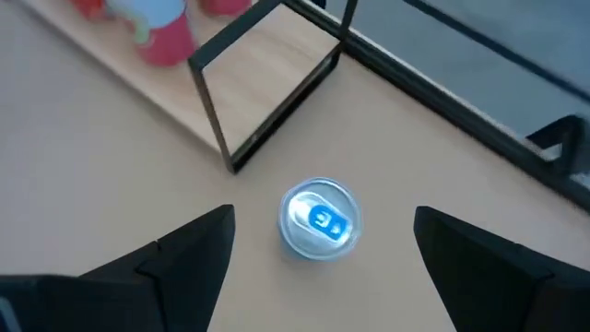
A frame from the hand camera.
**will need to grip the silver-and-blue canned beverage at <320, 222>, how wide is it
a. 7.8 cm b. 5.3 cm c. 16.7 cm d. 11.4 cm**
b

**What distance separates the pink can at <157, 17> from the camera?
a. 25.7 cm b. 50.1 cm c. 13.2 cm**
a

